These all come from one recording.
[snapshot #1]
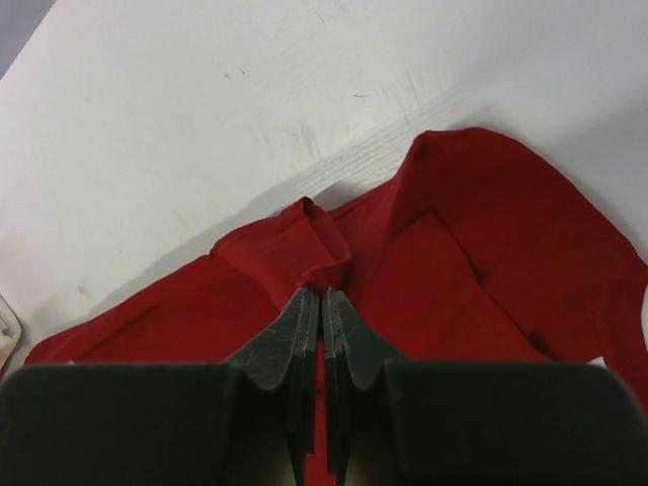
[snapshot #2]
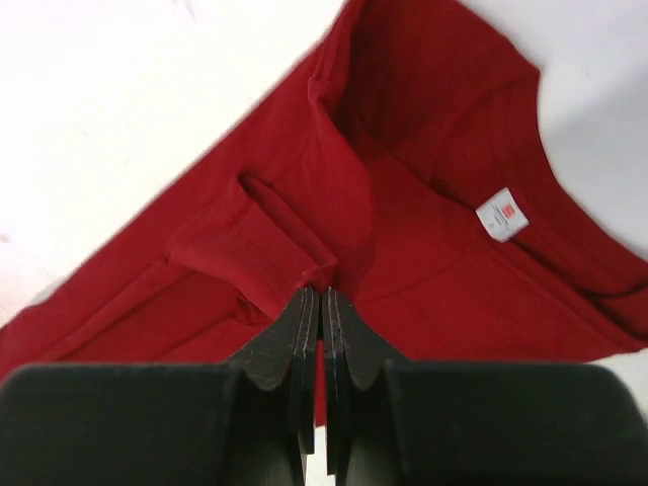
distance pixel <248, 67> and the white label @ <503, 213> About 197 mm.
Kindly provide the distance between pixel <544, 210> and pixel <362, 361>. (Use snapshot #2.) About 211 mm.
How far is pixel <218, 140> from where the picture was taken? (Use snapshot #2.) About 306 mm.
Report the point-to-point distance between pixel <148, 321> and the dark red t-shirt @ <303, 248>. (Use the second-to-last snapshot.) About 228 mm.
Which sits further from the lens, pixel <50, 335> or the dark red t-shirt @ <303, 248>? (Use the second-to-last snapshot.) Pixel <50, 335>.
